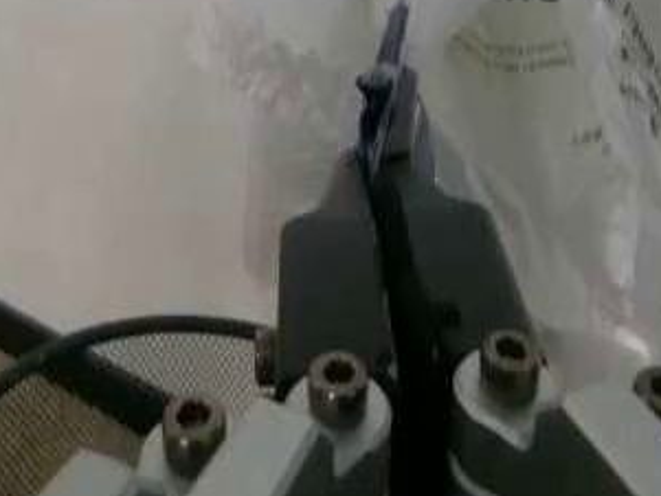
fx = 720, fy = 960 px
The real-world distance between the surface at (95, 207) and the surface at (110, 369) is approximately 143 mm.
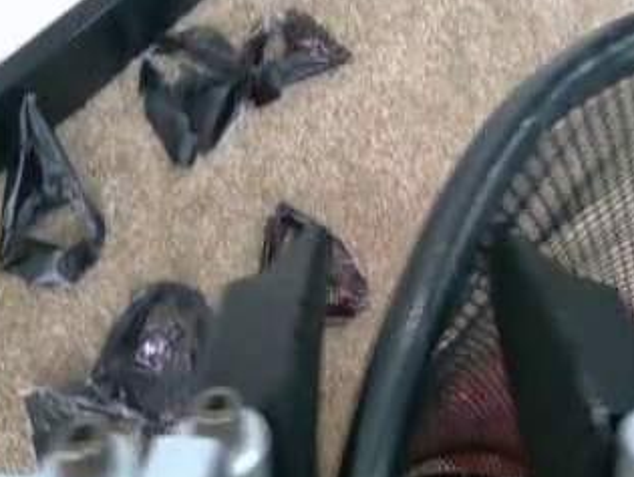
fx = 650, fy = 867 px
The real-world distance between the surface at (153, 83) and the surface at (168, 252) is approximately 82 mm.
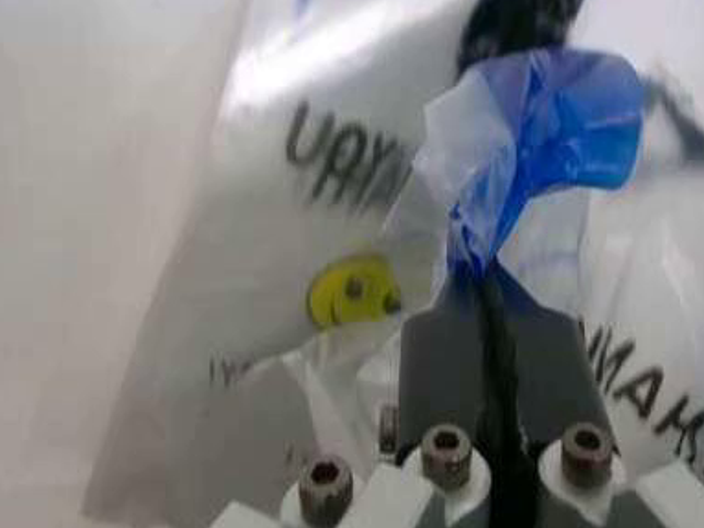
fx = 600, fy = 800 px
The real-world distance between the yellow smiley at pixel (348, 295) and the surface at (170, 186) is approximately 130 mm.
